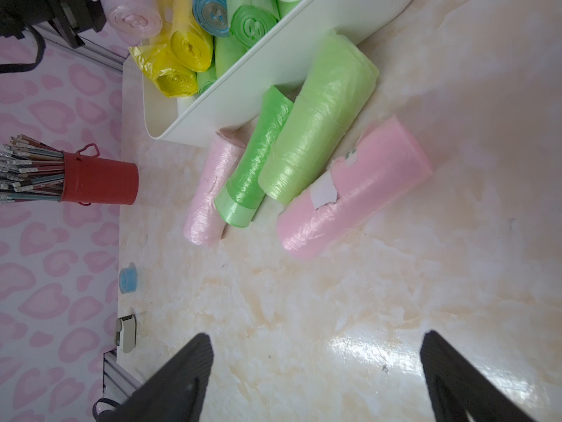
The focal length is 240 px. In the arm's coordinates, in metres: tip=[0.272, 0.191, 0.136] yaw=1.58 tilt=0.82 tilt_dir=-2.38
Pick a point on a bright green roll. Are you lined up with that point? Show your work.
Bright green roll: at (255, 15)
Going straight down, the gripper lands at: (403, 291)
Offset right in the picture: about -0.091 m
Offset up in the picture: about 0.216 m
Picture right, in the arm's axes = (cos(yaw), sin(yaw)) = (cos(1.58), sin(1.58)) = (-0.009, 1.000)
Picture up, in the arm's axes = (-sin(yaw), cos(yaw)) = (-1.000, -0.009)
Move = offset right * picture right + offset up * picture up = -0.091 * (-0.009, 1.000) + 0.216 * (-1.000, -0.009) = (-0.215, -0.093) m
New position = tip + move = (0.272, 0.191) + (-0.215, -0.093) = (0.057, 0.098) m
Distance to move = sqrt((-0.215)^2 + (-0.093)^2) = 0.234 m
Lined up (within 0.02 m)? 0.234 >= 0.02, so no
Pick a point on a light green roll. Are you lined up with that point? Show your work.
Light green roll: at (206, 76)
Going straight down, the gripper lands at: (403, 291)
Offset right in the picture: about -0.214 m
Offset up in the picture: about 0.226 m
Picture right, in the arm's axes = (cos(yaw), sin(yaw)) = (cos(1.58), sin(1.58)) = (-0.009, 1.000)
Picture up, in the arm's axes = (-sin(yaw), cos(yaw)) = (-1.000, -0.009)
Move = offset right * picture right + offset up * picture up = -0.214 * (-0.009, 1.000) + 0.226 * (-1.000, -0.009) = (-0.224, -0.216) m
New position = tip + move = (0.272, 0.191) + (-0.224, -0.216) = (0.048, -0.025) m
Distance to move = sqrt((-0.224)^2 + (-0.216)^2) = 0.311 m
Lined up (within 0.02 m)? 0.311 >= 0.02, so no
